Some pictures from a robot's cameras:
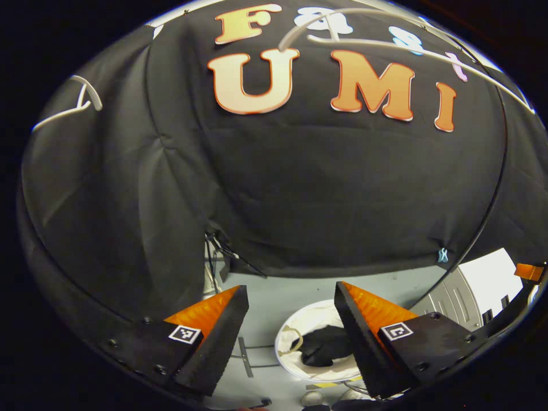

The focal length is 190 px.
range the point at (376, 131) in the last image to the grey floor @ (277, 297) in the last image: 115.1 cm
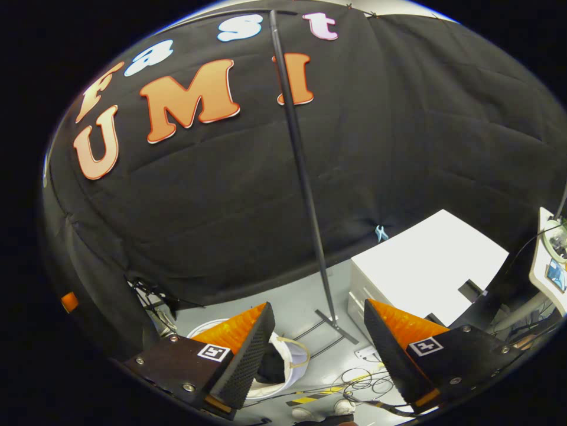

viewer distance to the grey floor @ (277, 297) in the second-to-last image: 102.3 cm
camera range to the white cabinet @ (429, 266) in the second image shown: 45.0 cm
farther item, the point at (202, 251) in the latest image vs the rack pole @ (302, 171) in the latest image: The point at (202, 251) in the latest image
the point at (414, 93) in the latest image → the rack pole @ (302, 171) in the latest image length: 94.8 cm
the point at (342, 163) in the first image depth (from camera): 67.6 cm
